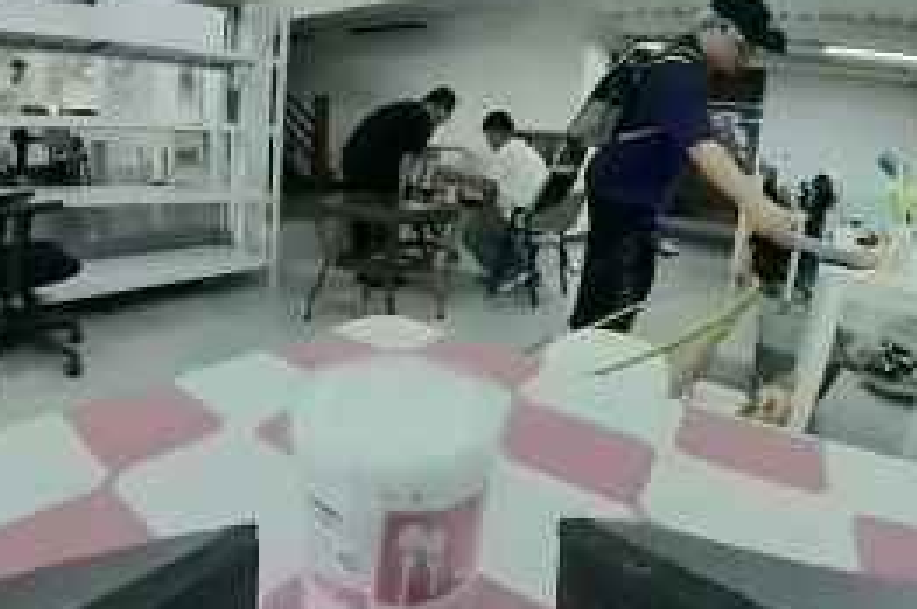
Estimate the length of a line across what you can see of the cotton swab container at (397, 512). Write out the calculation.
Physical size ≈ 4.7 cm
Edges: (300, 496), (483, 525)
Size in pixels = √((483 - 300)² + (525 - 496)²) = 185 px
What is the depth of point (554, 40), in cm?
503.4
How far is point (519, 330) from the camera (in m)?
2.937
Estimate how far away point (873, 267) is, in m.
1.166
